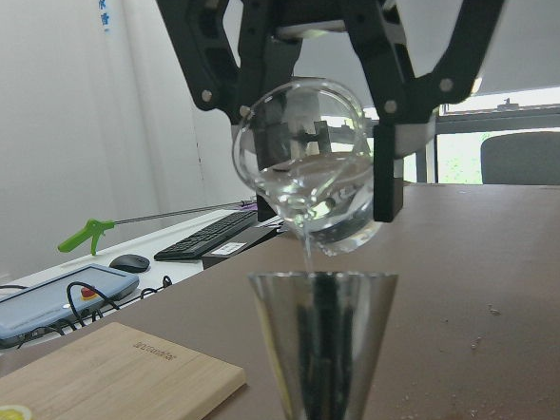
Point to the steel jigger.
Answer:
(321, 348)

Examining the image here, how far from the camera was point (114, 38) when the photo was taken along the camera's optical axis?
2.451 meters

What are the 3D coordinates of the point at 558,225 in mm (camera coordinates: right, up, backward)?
(526, -30, -824)

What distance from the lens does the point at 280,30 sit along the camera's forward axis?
167mm

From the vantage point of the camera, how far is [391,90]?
0.158m

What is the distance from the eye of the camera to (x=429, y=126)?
157 millimetres

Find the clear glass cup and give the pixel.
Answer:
[308,185]

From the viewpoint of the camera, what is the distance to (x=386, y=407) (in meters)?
0.401

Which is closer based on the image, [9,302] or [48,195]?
[9,302]

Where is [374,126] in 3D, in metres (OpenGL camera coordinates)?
(0.037, 0.033, -0.173)

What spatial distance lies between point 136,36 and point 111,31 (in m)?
0.129

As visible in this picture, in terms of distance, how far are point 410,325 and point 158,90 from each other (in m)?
2.277

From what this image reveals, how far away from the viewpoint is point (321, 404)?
117 millimetres

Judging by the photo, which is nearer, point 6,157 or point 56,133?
point 6,157

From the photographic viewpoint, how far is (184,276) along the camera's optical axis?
3.577 feet

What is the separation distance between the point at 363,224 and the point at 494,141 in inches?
86.78

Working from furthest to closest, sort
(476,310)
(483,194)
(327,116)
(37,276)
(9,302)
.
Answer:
(37,276) > (483,194) > (9,302) > (476,310) > (327,116)

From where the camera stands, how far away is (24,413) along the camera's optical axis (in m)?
0.415

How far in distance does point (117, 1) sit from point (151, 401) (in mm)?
2485
